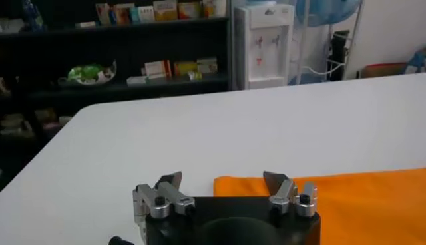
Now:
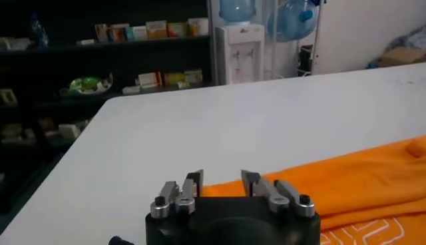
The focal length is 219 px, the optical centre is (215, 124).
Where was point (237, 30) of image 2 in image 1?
[261, 11]
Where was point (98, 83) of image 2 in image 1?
[99, 72]
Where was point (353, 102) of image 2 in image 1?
out of view
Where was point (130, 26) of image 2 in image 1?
[136, 6]
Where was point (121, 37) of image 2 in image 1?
[125, 19]
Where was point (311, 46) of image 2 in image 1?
[347, 32]
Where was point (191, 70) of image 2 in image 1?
[204, 58]
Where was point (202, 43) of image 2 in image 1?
[217, 26]
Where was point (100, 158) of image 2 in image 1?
out of view
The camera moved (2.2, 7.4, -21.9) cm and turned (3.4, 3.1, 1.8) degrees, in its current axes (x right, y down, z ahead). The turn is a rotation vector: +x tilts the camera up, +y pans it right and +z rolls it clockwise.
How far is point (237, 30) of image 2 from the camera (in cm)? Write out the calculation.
In image 1: (261, 11)
Lens distortion: small
Corrected for the turn = (261, 11) rotated by (-3.4, -3.1, -1.8) degrees = (244, 27)
Parallax in x = 244 - 237 = 7 px, too small to triangulate
Depth ~ 148.8 cm
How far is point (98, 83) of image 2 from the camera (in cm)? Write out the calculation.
In image 1: (99, 72)
Lens distortion: small
Corrected for the turn = (99, 72) rotated by (-3.4, -3.1, -1.8) degrees = (83, 88)
Parallax in x = 83 - 98 = -15 px
Pixels from centre = 83 - 215 = -132 px
Depth = (focal length * move right - pixels from centre * move ahead) / parallax = (219 * 2.2 - (-132) * (-21.9)) / (-15) = (481.8 - 2890.8) / (-15) = -2409 / (-15) = 160.6 cm
